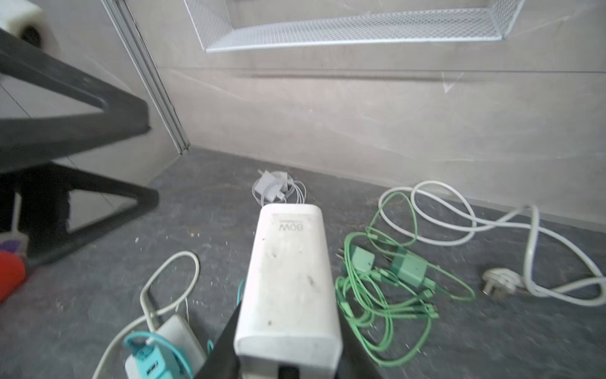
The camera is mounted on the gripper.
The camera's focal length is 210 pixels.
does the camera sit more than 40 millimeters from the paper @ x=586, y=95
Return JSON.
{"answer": null}
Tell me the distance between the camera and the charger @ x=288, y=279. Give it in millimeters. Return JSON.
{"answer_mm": 74}
